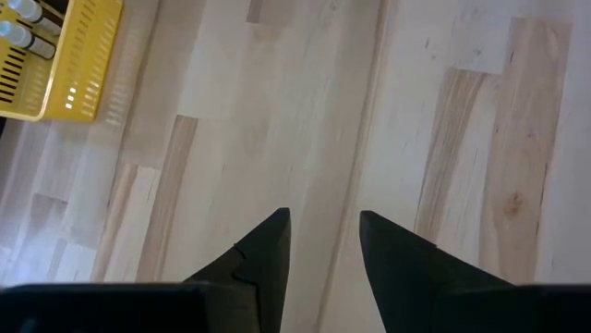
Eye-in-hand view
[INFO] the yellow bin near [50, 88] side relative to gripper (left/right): left
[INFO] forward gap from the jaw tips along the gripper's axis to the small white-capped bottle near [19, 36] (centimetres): 19
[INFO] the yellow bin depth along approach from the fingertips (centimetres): 14
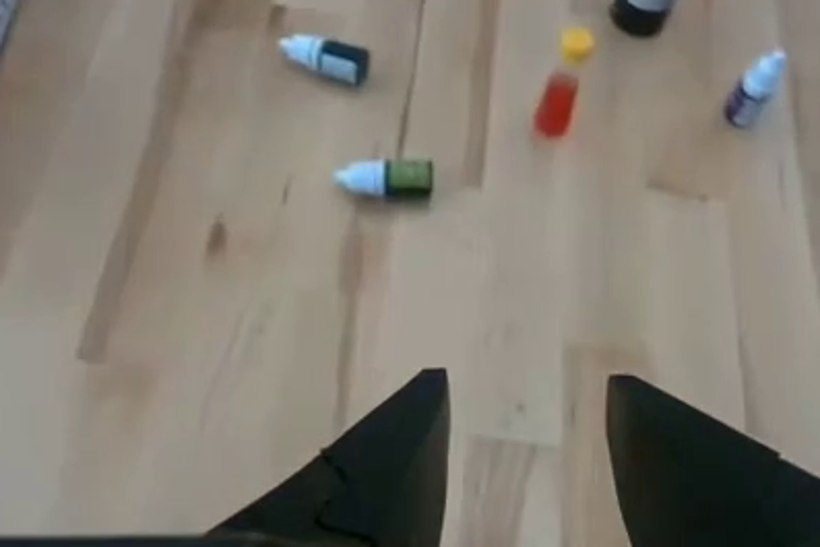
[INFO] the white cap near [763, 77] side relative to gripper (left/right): right
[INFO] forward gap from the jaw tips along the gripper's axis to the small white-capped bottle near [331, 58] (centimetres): 28
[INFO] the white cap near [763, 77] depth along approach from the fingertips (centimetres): 27
